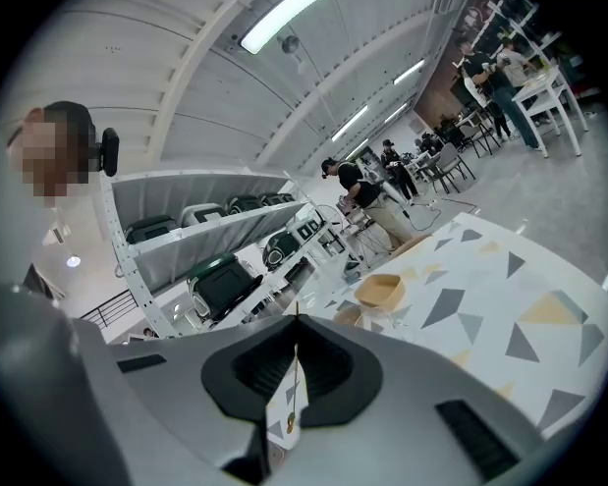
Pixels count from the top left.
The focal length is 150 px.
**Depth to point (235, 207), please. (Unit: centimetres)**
Maybe 100.9 cm.

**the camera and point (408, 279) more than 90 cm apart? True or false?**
false

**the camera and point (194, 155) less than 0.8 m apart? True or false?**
false

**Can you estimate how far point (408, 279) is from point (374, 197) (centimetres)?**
It's about 152.0 cm.

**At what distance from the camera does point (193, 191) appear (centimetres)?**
It's 89.8 cm away.

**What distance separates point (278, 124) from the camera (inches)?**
86.3 in or so.

